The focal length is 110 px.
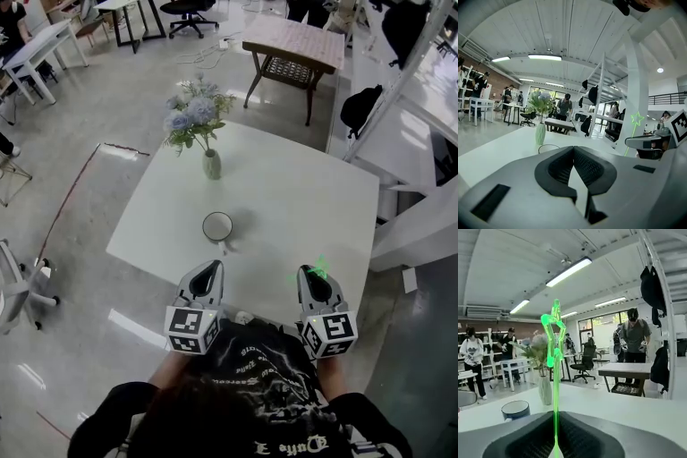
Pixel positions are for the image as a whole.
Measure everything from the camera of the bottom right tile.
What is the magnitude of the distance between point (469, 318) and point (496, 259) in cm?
422.5

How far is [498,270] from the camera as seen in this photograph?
301.9 centimetres

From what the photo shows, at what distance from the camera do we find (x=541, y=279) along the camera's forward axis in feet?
13.72

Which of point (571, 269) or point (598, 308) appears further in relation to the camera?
point (598, 308)

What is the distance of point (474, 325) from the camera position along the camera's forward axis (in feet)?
16.18

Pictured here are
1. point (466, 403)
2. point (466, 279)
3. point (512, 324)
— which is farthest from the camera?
point (512, 324)

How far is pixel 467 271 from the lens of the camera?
97.19 inches

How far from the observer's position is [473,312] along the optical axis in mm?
4610

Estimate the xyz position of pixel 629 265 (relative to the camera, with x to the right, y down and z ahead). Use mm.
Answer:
(2172, -2893, 3789)

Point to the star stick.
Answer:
[555,357]

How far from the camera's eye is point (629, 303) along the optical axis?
5.91m

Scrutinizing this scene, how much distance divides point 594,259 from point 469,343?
4.68m

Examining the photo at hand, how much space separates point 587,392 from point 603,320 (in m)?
6.15

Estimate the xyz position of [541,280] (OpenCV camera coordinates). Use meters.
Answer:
(-1.170, -2.570, 4.283)

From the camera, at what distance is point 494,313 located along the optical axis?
17.666 ft

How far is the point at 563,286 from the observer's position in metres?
4.93

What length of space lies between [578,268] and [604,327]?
12.484 feet

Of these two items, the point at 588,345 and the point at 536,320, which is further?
the point at 536,320
